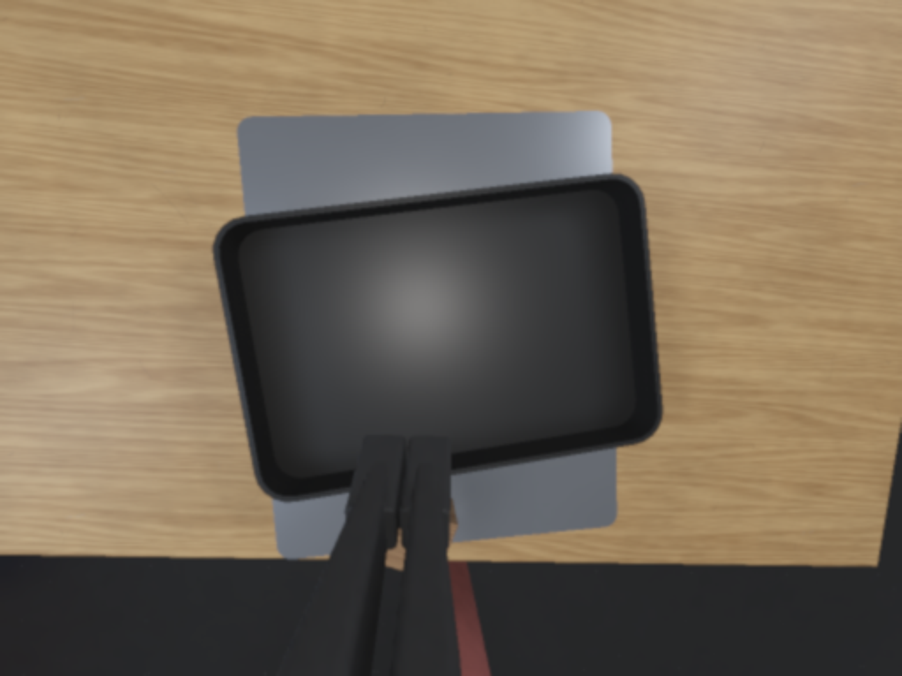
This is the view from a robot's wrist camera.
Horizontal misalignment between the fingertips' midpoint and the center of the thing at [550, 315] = 32 mm
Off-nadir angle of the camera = 7°
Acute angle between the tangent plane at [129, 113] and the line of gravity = 90°
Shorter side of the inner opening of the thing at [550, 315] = 178 mm
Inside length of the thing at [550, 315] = 271 mm
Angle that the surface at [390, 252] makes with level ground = 0°
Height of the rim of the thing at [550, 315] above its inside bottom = 31 mm
